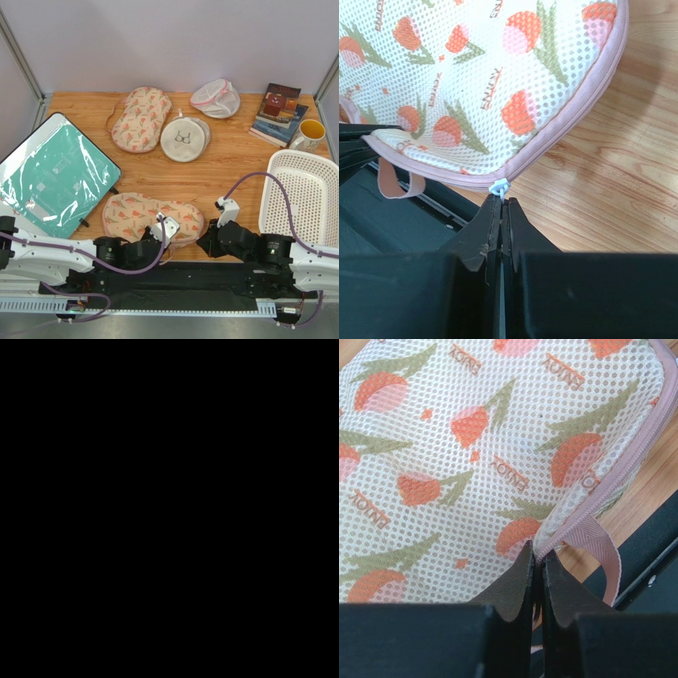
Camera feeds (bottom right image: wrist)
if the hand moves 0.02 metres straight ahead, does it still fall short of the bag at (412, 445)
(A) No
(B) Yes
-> B
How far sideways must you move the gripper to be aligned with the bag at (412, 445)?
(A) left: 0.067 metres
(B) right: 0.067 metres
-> A
